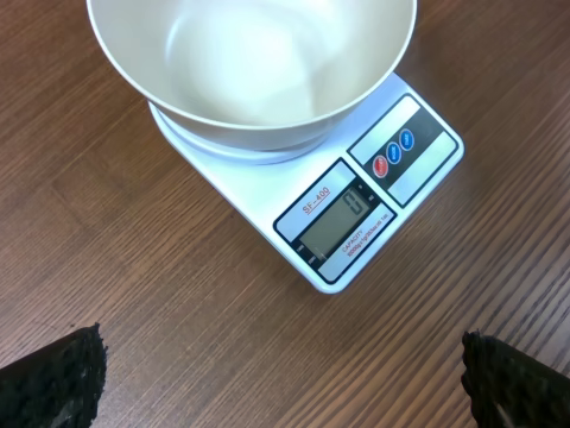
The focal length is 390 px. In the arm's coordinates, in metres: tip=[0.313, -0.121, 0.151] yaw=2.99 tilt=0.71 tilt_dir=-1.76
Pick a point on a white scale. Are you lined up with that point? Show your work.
White scale: pixel (369, 208)
Going straight down, the gripper lands at: (281, 328)
Error right in the image ≈ 0.058 m
Error up in the image ≈ 0.079 m
Image right, in the arm's axes = (cos(yaw), sin(yaw)) = (cos(2.99), sin(2.99)) = (-0.989, 0.151)
Image up, in the arm's axes = (-sin(yaw), cos(yaw)) = (-0.151, -0.989)
Move = error right × image right + error up × image up = 0.058 × (-0.989, 0.151) + 0.079 × (-0.151, -0.989) = (-0.069, -0.069) m
Target = tip + move = (0.313, -0.121) + (-0.069, -0.069) = (0.244, -0.190) m
Length of the move = √((-0.069)² + (-0.069)²) = 0.098 m
Lined up (within 0.02 m)? 0.098 ≥ 0.02, so no
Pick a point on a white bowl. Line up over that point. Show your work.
White bowl: pixel (251, 60)
Going straight down, the gripper lands at: (281, 328)
Error right in the image ≈ -0.024 m
Error up in the image ≈ 0.171 m
Image right, in the arm's axes = (cos(yaw), sin(yaw)) = (cos(2.99), sin(2.99)) = (-0.989, 0.151)
Image up, in the arm's axes = (-sin(yaw), cos(yaw)) = (-0.151, -0.989)
Move = error right × image right + error up × image up = -0.024 × (-0.989, 0.151) + 0.171 × (-0.151, -0.989) = (-0.002, -0.173) m
Target = tip + move = (0.313, -0.121) + (-0.002, -0.173) = (0.311, -0.294) m
Length of the move = √((-0.002)² + (-0.173)²) = 0.173 m
Lined up to begin with (within 0.02 m)? 0.173 ≥ 0.02, so no
